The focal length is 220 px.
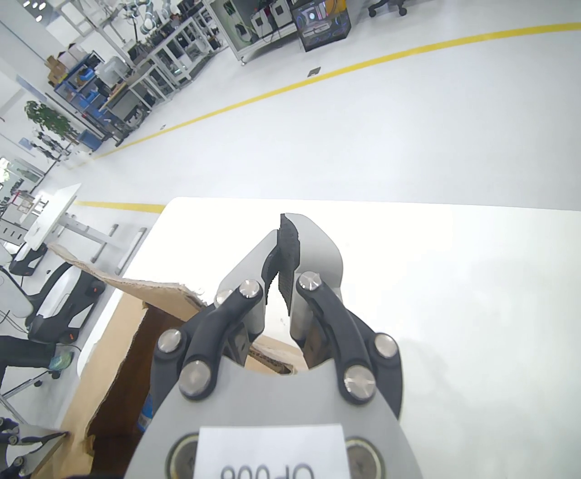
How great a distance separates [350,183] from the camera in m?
1.18

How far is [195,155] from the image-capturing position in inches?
92.58

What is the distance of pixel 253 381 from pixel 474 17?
2452 millimetres

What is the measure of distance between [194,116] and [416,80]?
2.77 meters

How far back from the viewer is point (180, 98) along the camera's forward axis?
392.5 centimetres

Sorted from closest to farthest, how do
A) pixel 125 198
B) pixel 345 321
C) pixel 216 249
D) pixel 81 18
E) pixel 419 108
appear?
pixel 345 321 → pixel 216 249 → pixel 419 108 → pixel 125 198 → pixel 81 18

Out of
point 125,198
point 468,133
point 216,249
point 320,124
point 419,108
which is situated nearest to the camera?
point 216,249

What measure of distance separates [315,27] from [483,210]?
104.96 inches

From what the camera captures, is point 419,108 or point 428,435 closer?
point 428,435

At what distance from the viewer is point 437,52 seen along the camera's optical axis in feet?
4.31

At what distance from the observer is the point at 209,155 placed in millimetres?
2169

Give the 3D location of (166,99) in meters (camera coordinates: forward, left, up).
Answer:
(4.186, 2.249, 2.630)

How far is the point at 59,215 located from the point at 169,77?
3.91 metres

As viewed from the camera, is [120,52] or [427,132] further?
[120,52]

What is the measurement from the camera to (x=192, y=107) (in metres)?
3.26

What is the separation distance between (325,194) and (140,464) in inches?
49.12

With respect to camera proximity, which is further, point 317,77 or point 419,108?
point 317,77

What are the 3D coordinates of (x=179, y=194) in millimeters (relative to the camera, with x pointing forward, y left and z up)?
(2093, 979, 359)

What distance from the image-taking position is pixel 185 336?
0.07 metres

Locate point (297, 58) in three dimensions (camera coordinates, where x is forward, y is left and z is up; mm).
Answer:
(2277, -187, 1885)

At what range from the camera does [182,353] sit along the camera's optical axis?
68mm

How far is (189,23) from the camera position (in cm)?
396.6

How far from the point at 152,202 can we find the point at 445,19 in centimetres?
305.7
